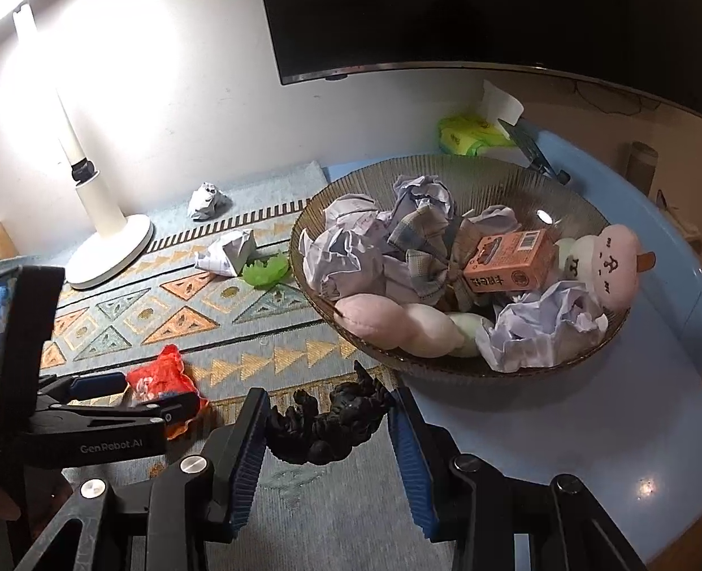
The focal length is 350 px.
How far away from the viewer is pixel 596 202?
327mm

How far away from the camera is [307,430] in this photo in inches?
4.01

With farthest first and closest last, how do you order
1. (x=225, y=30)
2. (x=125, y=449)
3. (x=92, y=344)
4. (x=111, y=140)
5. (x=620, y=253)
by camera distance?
(x=111, y=140) → (x=225, y=30) → (x=92, y=344) → (x=620, y=253) → (x=125, y=449)

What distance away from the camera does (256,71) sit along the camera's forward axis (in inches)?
15.99

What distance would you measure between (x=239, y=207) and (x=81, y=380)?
32.0cm

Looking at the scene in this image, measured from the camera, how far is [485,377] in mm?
165

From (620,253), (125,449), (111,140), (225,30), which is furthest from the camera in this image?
(111,140)

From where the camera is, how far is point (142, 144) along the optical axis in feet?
1.406

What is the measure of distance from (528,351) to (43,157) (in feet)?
2.252

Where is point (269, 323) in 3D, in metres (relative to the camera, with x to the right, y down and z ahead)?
(-0.070, 0.033, 0.296)

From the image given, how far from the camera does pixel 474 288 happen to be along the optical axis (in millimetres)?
235

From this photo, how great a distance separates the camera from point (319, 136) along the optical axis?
491 millimetres

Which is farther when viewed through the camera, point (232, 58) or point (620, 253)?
point (232, 58)

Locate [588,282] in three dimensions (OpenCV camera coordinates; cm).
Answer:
(15.6, -0.5, 19.1)

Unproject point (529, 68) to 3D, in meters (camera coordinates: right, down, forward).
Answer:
(0.242, -0.291, 0.354)

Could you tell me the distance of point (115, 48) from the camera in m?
0.317

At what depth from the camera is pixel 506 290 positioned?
21.7 centimetres

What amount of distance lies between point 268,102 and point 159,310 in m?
0.323

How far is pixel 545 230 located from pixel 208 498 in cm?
23.3

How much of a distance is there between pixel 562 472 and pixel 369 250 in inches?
7.73

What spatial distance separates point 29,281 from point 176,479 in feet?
0.427

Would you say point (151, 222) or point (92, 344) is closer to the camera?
point (92, 344)

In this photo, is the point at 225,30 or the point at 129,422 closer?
the point at 129,422
